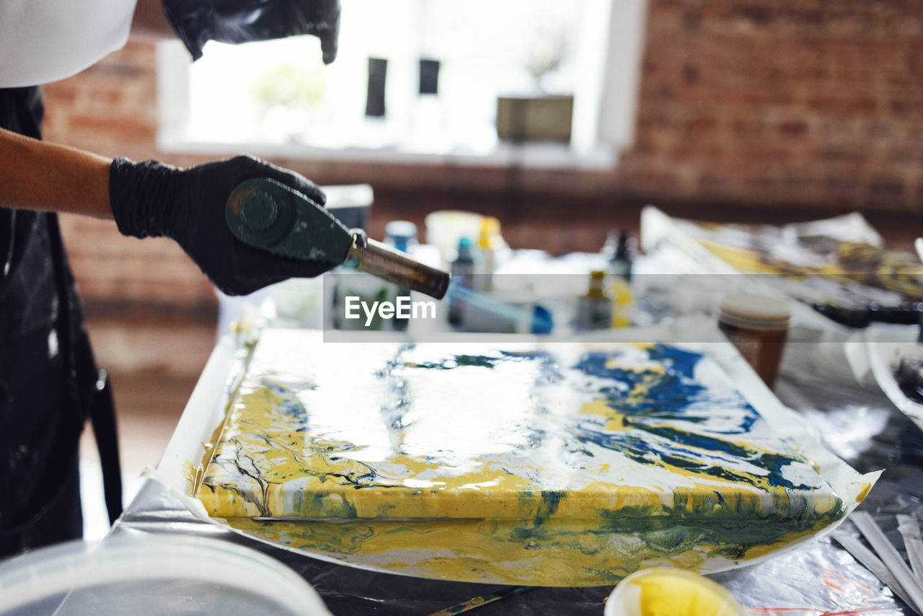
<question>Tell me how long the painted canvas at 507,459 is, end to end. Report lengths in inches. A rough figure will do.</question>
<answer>18</answer>
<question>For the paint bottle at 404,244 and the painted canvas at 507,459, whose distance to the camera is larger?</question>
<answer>paint bottle</answer>
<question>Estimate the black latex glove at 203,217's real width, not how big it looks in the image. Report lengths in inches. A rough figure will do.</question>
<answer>3</answer>
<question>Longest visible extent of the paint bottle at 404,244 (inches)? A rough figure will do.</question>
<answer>6</answer>
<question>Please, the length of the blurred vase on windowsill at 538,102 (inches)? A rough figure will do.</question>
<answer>12</answer>
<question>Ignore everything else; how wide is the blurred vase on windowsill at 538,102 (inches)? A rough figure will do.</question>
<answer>7</answer>
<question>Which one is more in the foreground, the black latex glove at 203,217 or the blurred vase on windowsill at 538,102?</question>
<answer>black latex glove</answer>
